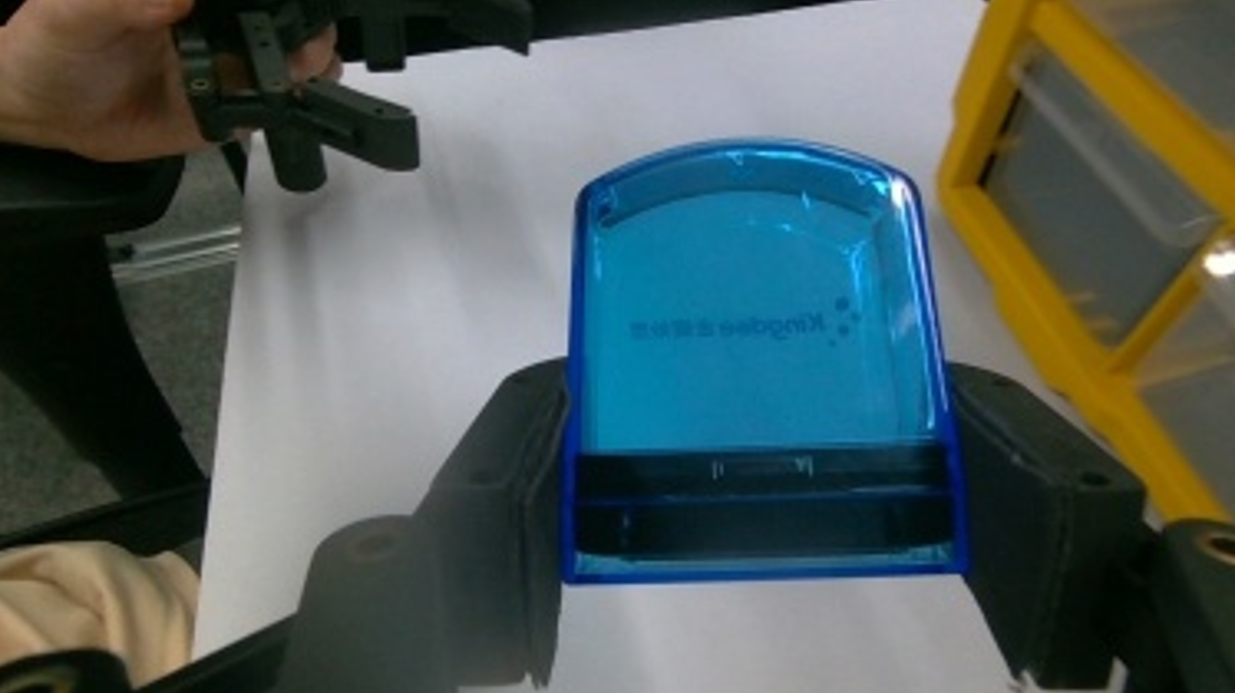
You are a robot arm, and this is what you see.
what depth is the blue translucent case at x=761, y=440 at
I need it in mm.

approx. 81mm

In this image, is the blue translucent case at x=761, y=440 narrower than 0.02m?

no

